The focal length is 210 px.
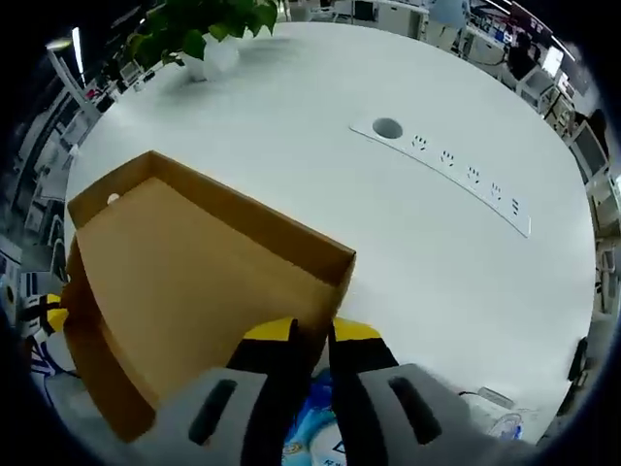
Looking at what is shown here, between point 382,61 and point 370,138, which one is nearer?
point 370,138

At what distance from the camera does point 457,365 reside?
0.13 m

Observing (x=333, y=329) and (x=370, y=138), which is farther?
(x=370, y=138)

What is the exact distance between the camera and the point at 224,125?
0.862 feet

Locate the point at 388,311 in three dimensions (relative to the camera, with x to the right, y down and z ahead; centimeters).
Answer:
(6.6, 7.0, 15.6)

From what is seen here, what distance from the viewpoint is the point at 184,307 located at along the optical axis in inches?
5.21

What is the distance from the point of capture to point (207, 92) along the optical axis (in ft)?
1.06

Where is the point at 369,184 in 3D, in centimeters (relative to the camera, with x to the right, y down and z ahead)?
(5.9, -4.5, 20.0)

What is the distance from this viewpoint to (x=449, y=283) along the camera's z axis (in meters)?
0.16

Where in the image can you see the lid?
(184,282)

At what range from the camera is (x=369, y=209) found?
19.1cm

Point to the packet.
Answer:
(310, 427)

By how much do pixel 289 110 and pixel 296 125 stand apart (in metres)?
0.04

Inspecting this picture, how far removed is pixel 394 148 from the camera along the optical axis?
0.706 feet

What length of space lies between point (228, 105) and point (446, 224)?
0.37m

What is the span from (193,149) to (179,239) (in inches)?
6.39

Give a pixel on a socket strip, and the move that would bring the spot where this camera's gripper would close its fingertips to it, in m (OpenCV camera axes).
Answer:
[446,160], offset (0.156, -0.140, 0.076)

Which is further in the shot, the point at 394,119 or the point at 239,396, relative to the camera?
the point at 394,119

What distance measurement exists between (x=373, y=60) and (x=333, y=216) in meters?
0.38

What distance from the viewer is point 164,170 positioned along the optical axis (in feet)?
0.66
